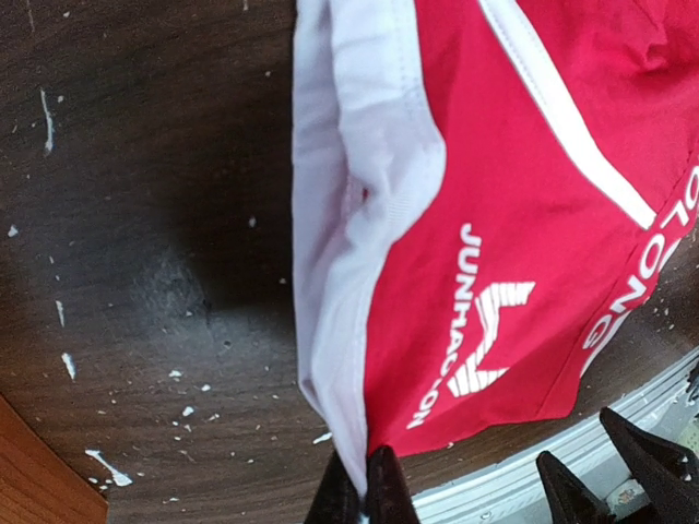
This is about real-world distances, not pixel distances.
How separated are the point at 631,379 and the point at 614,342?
84mm

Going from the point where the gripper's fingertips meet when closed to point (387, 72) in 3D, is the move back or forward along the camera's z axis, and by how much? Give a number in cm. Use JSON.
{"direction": "back", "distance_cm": 1.8}

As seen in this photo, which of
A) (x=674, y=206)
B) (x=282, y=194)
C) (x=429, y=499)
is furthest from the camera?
(x=429, y=499)

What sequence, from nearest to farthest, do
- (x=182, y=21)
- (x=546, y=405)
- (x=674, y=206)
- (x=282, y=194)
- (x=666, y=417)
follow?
(x=182, y=21)
(x=282, y=194)
(x=674, y=206)
(x=546, y=405)
(x=666, y=417)

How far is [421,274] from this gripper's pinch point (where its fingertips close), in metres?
0.054

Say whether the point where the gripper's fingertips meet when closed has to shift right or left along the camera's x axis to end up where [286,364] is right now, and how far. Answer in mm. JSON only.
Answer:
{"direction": "left", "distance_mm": 26}

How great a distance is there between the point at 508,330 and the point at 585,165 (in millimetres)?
64

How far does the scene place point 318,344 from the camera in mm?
77

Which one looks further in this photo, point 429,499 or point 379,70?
point 429,499

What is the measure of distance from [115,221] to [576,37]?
0.141 m

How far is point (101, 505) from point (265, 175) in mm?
183

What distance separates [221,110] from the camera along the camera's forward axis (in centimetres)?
7.7

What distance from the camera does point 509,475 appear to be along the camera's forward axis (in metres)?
0.233

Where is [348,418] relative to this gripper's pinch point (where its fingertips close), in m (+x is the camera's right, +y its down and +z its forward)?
(-0.004, -0.018, -0.011)

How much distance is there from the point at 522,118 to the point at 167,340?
0.125 meters

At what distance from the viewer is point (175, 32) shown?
64 mm

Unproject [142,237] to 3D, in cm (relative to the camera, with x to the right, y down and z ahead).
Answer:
(-5.8, -0.9, 8.6)

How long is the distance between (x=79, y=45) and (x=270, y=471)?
0.174 m

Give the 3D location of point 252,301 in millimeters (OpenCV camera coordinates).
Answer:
(-31, 9, 104)

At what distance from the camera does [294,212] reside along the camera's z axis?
3.35 inches

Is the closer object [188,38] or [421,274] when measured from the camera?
[188,38]

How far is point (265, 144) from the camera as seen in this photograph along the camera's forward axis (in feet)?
0.275

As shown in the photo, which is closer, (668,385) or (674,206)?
(674,206)

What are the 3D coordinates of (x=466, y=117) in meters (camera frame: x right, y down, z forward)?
(0.028, -0.040, 0.087)

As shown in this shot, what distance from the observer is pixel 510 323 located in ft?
0.395

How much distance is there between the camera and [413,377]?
10.0 cm

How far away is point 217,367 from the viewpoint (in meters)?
0.113
